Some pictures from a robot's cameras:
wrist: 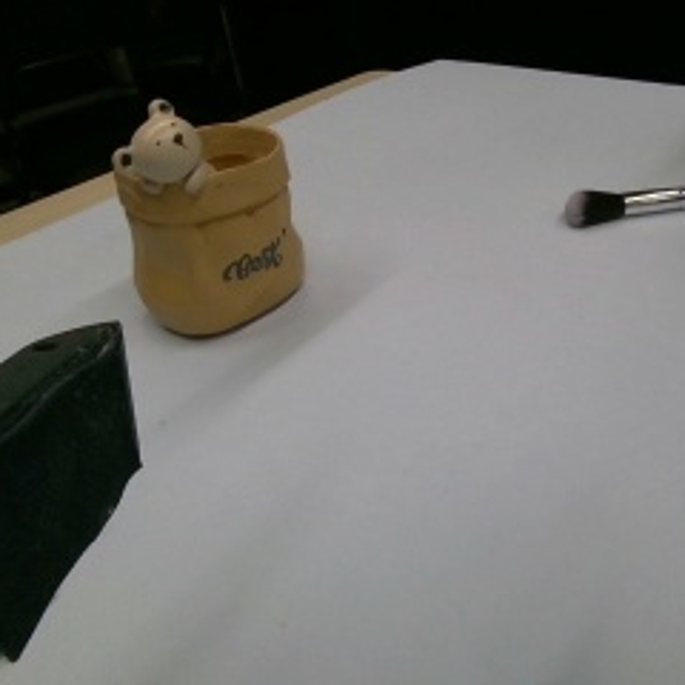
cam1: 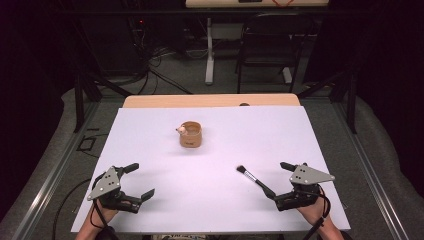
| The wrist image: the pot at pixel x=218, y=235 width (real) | 7 centimetres |
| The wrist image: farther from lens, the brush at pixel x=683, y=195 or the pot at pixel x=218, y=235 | The brush |
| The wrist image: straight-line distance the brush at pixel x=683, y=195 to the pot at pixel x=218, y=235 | 27 centimetres |
